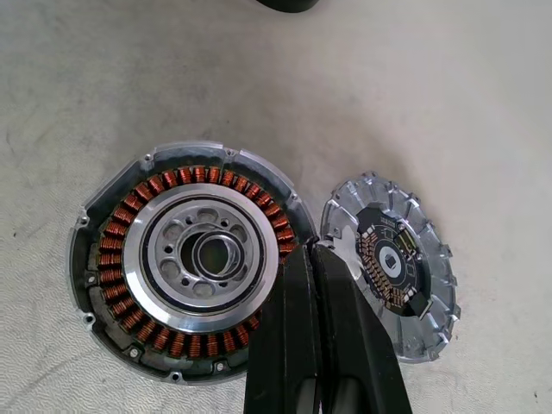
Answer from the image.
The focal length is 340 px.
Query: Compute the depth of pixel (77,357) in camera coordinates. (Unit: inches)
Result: 4.6 inches
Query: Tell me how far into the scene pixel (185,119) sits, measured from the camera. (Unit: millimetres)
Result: 171 millimetres
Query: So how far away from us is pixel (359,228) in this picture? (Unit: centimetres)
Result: 16.2 centimetres
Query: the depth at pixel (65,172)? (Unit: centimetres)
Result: 14.0 centimetres
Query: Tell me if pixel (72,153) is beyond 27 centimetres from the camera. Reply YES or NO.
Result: NO
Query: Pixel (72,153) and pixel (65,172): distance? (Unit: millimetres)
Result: 10 millimetres
